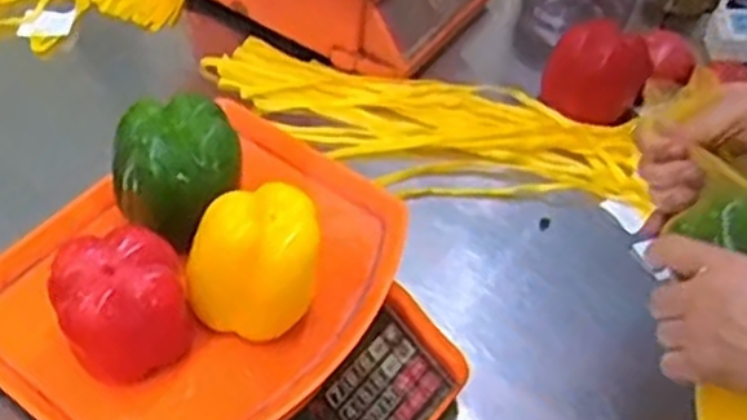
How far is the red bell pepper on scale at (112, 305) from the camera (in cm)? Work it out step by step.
Edges: (104, 234), (141, 381)
Physical size ≈ 9.2 cm
Size in the image = √((141 - 104)² + (381 - 234)²) = 152 px
Focal length ≈ 920 px
Depth = focal length × physical size / size in the image = 920 × 9.2 / 152 = 55.7 cm
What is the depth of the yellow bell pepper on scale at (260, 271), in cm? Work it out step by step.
Edges: (265, 182), (265, 342)
Physical size ≈ 9.9 cm
Size in the image = 342 - 182 = 160 px
Depth = focal length × physical size / size in the image = 920 × 9.9 / 160 = 56.9 cm
